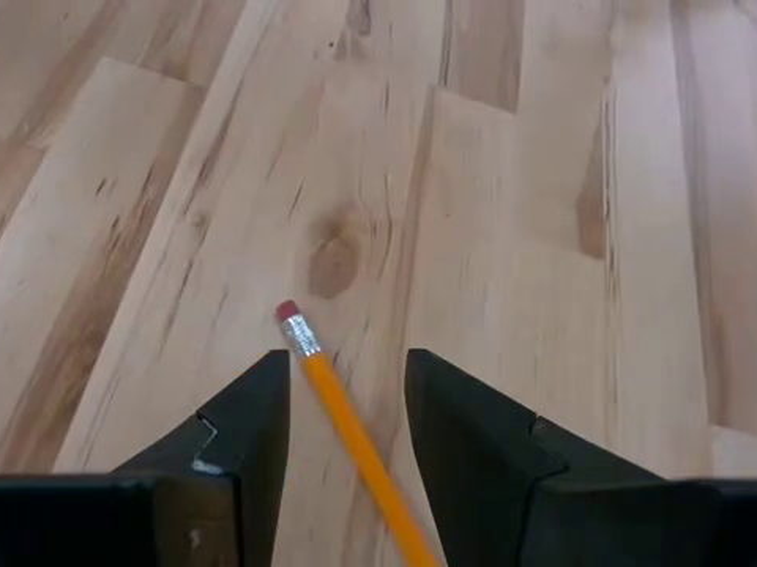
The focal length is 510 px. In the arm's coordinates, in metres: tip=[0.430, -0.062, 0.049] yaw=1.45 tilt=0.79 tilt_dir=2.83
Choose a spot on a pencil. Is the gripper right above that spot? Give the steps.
Pencil: pixel (316, 364)
Spot straight below the gripper: (306, 424)
Error right in the picture ≈ 0.002 m
Error up in the picture ≈ 0.019 m
Picture right, in the arm's axes = (cos(yaw), sin(yaw)) = (cos(1.45), sin(1.45)) = (0.121, 0.993)
Picture up, in the arm's axes = (-sin(yaw), cos(yaw)) = (-0.993, 0.121)
Move = error right × picture right + error up × picture up = 0.002 × (0.121, 0.993) + 0.019 × (-0.993, 0.121) = (-0.019, 0.004) m
New position = tip + move = (0.430, -0.062) + (-0.019, 0.004) = (0.411, -0.058) m
Length of the move = √((-0.019)² + 0.004²) = 0.019 m
Lined up (within 0.02 m)? 0.019 < 0.02, so yes
